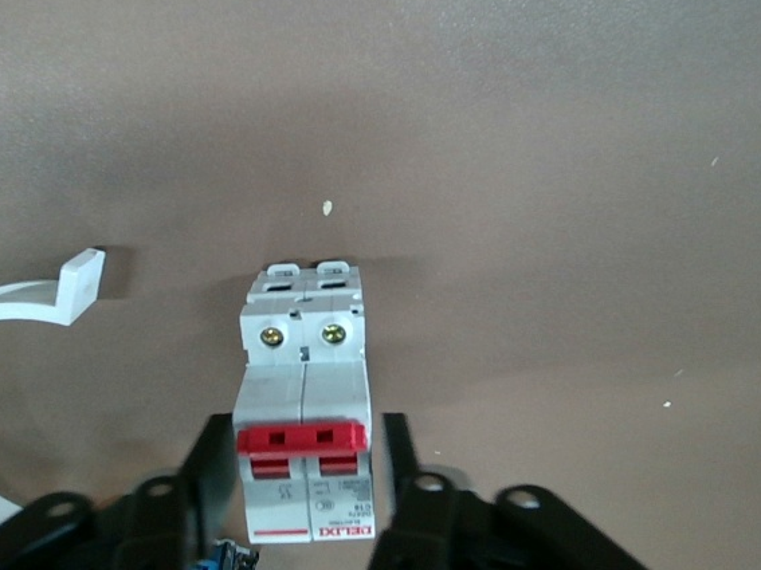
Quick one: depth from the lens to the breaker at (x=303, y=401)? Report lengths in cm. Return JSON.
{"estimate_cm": 13.8}

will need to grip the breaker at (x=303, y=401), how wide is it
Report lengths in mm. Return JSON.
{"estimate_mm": 36}

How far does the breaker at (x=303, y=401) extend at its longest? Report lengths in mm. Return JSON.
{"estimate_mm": 87}

